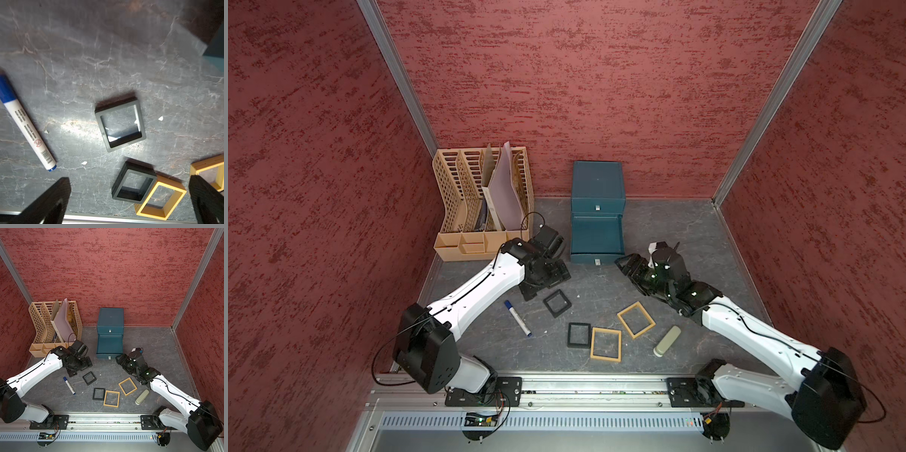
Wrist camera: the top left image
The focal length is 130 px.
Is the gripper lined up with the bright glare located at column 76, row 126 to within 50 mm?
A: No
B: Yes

A

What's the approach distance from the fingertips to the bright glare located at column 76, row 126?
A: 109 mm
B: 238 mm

A

